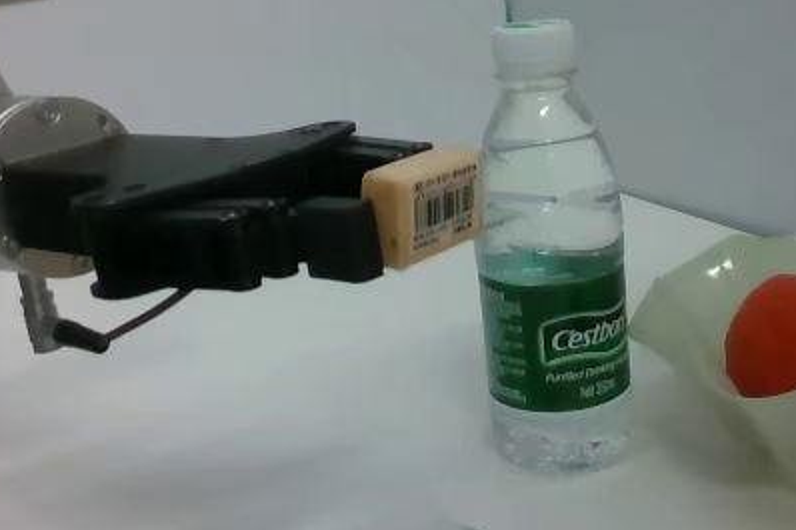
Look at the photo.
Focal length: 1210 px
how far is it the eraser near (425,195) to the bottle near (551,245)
Roughly 133 mm in a straight line.
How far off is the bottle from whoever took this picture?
Maybe 458 mm.
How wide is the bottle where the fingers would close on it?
56 mm or so.
